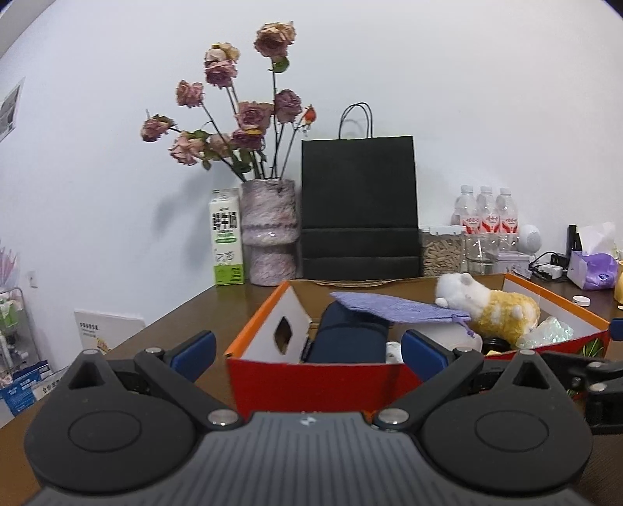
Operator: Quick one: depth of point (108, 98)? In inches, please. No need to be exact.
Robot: about 29 in
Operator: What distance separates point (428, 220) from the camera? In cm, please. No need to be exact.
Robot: about 69 cm
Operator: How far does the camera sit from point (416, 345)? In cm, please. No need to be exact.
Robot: about 12 cm
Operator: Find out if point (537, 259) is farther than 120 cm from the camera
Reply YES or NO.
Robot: NO
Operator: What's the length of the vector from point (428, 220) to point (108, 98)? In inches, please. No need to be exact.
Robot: about 45 in
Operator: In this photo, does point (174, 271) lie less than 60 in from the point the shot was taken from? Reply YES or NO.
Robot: YES
